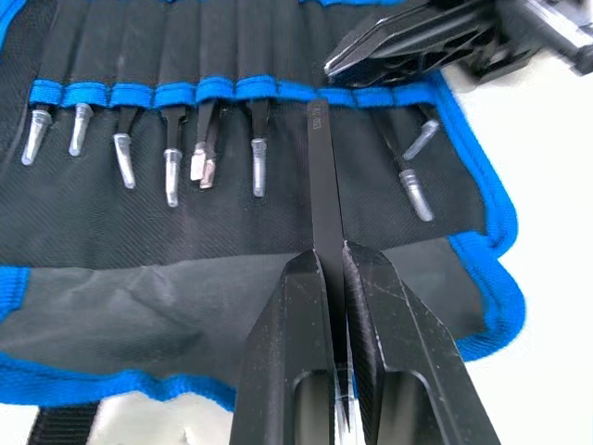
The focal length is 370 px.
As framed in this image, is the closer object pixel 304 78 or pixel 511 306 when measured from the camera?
pixel 511 306

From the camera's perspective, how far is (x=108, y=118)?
15.8 centimetres

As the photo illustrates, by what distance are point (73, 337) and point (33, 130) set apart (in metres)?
0.09

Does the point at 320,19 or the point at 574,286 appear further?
the point at 320,19

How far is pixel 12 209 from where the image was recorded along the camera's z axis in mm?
133

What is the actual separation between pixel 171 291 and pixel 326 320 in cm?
7.3

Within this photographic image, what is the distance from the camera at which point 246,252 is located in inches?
5.21

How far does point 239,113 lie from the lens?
0.16 meters

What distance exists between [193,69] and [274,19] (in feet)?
0.18

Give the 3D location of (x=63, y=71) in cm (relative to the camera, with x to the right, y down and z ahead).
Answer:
(-10.8, -6.9, 16.7)

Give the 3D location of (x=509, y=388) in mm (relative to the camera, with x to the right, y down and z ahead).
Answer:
(72, 57, 122)

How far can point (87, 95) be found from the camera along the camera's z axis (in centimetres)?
15.9

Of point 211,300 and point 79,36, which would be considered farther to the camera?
point 79,36

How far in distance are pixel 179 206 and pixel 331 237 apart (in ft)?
0.23

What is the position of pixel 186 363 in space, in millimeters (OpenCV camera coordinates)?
(-35, 46, 117)

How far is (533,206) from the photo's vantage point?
0.510ft

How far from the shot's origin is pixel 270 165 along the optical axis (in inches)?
6.04

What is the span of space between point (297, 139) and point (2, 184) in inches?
4.63

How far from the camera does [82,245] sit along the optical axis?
0.429ft

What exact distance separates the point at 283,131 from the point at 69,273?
100mm

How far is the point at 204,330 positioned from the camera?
11.8cm
